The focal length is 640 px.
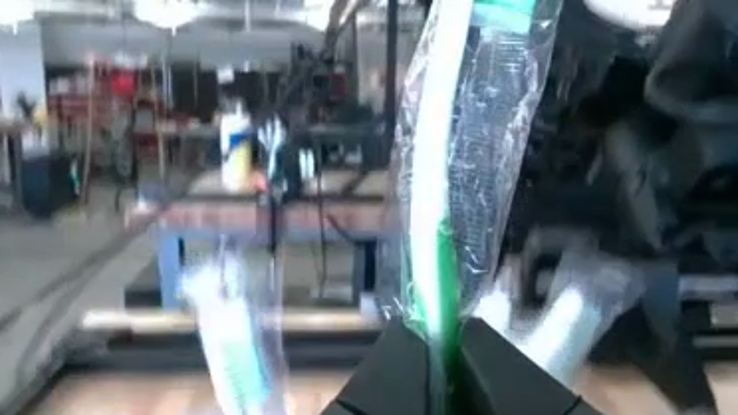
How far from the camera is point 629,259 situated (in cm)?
30.1

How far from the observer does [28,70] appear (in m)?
4.38

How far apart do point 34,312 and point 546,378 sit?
3580 millimetres

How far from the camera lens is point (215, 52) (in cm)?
451.3

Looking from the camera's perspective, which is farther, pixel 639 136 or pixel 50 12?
pixel 50 12

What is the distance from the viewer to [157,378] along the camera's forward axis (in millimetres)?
586

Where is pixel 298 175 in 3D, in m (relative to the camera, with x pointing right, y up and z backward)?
(-0.190, 0.084, -1.755)

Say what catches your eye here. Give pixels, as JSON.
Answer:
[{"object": "wrapped green toothbrush", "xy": [453, 122]}]

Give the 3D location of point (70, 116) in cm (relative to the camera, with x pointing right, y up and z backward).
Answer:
(-204.8, 62.2, -445.4)

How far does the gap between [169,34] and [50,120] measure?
1.00 metres

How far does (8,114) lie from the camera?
14.395 ft

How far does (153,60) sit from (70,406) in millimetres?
4289

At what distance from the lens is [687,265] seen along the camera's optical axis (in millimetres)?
305

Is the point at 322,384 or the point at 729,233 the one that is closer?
the point at 729,233

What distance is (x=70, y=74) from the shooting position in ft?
14.50

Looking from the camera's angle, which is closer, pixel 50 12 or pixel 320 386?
pixel 320 386

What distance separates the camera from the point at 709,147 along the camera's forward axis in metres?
0.29

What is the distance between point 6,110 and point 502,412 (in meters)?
5.01
